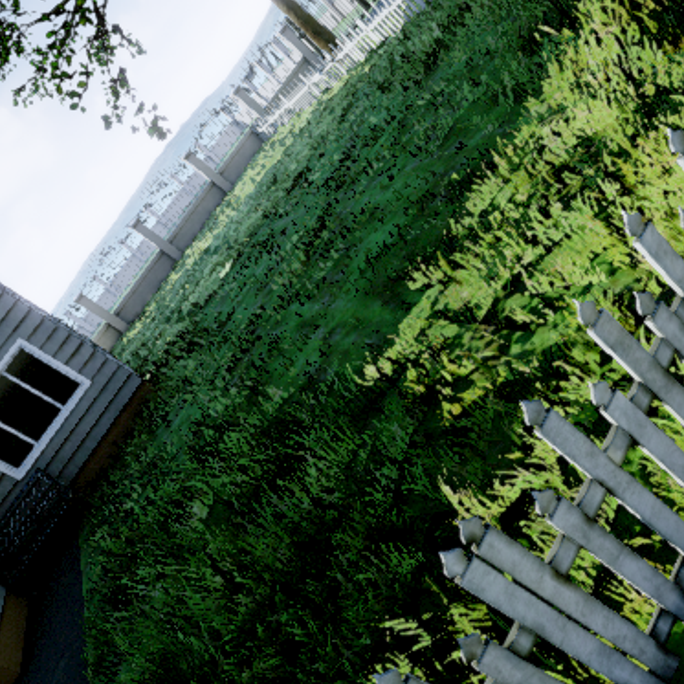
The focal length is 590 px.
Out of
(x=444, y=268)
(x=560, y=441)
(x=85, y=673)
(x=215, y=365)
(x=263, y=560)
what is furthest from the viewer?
(x=215, y=365)

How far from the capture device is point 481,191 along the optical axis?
5.45m

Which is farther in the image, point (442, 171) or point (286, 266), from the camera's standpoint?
point (286, 266)

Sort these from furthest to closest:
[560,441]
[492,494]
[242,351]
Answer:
[242,351] → [492,494] → [560,441]

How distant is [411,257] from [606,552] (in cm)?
395

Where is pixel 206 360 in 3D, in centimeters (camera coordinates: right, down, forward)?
(-217, 28, 931)

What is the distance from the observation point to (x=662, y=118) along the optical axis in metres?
3.73

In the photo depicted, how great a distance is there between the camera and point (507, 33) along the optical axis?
764 centimetres

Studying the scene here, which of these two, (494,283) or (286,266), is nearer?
(494,283)

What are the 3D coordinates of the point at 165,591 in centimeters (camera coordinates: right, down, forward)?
(-151, 213, 502)

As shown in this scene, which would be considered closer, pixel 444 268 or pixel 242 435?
pixel 444 268

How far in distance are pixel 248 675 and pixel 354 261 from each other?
4.41 meters

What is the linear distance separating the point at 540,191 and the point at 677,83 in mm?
1096

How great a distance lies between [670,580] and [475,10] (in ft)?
31.2

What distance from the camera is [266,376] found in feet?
22.3

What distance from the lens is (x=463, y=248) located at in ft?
16.2

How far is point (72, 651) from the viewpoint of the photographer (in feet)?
21.4

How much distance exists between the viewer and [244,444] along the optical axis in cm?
587

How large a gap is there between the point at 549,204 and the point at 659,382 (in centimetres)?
265

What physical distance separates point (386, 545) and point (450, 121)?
17.2ft

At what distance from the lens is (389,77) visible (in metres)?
11.5

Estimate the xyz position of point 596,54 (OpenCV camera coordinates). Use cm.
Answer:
(208, -236, 482)

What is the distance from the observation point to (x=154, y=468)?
8038 mm
